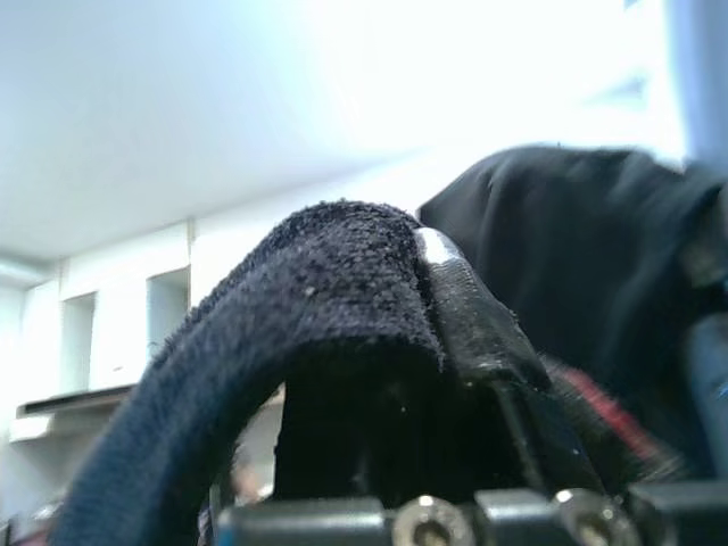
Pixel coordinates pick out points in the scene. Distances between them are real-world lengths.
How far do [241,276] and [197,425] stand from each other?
23 millimetres

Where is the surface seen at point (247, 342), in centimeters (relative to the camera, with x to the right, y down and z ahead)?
(-1.8, 1.2, 7.1)

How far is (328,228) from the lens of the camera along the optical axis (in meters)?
0.070

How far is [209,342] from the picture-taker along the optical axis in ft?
0.241

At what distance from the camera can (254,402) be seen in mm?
71

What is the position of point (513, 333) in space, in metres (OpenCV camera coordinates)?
(0.020, 0.009, 0.062)

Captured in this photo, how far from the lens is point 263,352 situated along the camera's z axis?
0.229ft

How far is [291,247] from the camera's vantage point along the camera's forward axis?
0.068m

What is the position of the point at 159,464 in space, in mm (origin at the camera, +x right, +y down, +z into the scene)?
(-29, 28, 65)

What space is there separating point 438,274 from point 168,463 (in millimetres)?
47

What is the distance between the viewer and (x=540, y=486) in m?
0.062

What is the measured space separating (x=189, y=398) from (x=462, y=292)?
0.043 meters

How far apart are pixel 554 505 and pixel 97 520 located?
0.060 m

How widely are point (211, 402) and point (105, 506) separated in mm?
19

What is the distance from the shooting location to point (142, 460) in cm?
6.6

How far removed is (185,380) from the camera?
7.1 centimetres

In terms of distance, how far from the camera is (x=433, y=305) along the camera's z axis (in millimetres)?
64

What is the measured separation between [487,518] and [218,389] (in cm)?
4.1
